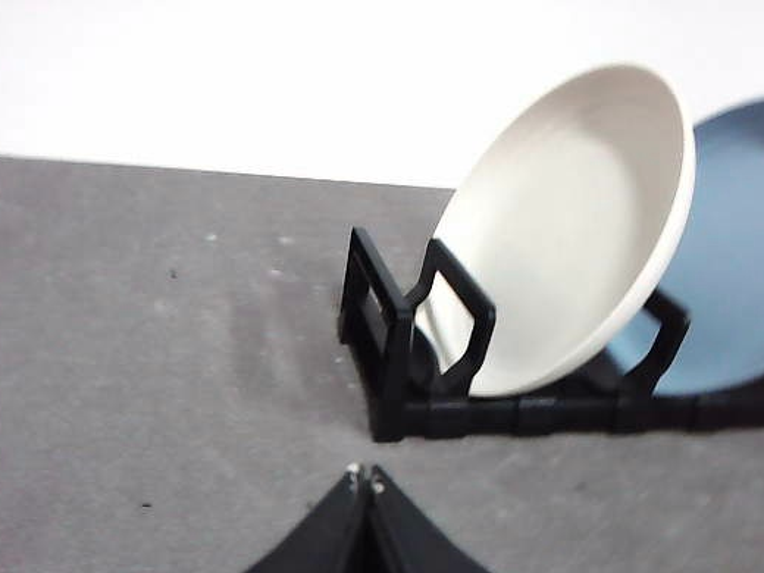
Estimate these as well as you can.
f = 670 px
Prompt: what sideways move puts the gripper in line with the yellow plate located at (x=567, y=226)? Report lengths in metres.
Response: Around 0.121 m to the right.

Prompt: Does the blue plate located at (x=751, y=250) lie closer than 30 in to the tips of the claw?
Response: Yes.

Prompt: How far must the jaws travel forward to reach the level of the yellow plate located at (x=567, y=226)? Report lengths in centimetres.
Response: 28.6 cm.

